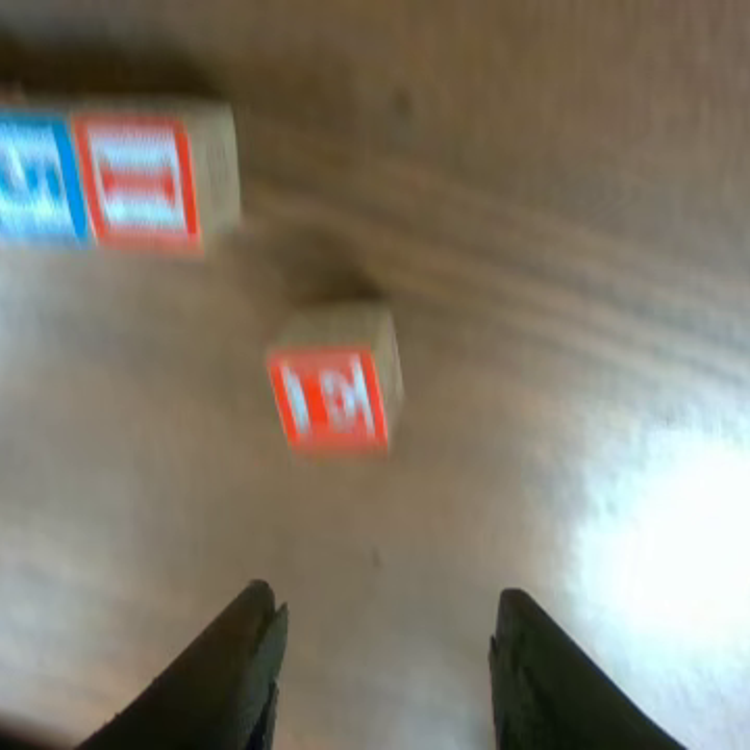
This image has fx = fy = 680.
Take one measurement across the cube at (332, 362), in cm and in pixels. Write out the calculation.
Real size ≈ 4.4 cm
Edge pixels: (325, 308), (345, 450)
Size in pixels = sqrt((345 - 325)^2 + (450 - 308)^2) = 143 px
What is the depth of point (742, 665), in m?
0.249
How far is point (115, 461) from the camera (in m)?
0.253
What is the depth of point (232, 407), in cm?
23.1
